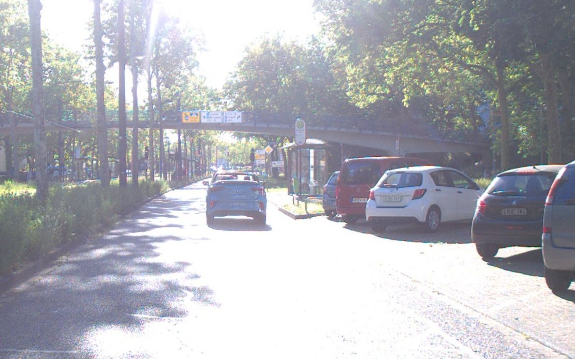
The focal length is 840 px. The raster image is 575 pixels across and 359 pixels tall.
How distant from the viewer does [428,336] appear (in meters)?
8.25

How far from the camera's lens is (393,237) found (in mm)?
18985

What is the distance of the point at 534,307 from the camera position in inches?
381

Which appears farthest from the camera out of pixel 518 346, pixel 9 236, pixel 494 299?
pixel 9 236

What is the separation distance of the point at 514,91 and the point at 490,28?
2903 cm

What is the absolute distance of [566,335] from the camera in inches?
320

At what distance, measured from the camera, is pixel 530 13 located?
2106 cm

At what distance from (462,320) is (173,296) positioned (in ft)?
11.2

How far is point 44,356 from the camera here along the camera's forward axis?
6.84 meters

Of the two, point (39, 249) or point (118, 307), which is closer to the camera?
point (118, 307)

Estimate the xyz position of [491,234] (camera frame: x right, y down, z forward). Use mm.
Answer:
(3321, 848, 14038)

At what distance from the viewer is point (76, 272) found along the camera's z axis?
1226 cm

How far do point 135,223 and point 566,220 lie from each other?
15506 millimetres

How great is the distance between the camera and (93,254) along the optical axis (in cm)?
1492

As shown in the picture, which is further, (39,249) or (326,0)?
(326,0)

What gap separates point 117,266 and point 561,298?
6667 mm

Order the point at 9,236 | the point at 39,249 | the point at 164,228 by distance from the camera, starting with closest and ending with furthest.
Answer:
1. the point at 9,236
2. the point at 39,249
3. the point at 164,228

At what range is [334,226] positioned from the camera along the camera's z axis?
76.8 feet

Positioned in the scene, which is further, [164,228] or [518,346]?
[164,228]

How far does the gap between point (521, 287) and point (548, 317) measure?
2.14 meters

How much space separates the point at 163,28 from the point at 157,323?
47.5m

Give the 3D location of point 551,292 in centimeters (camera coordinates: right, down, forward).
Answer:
(324, 132, 1065)

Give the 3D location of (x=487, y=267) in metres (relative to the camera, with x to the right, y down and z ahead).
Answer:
(3.08, 1.29, 13.30)
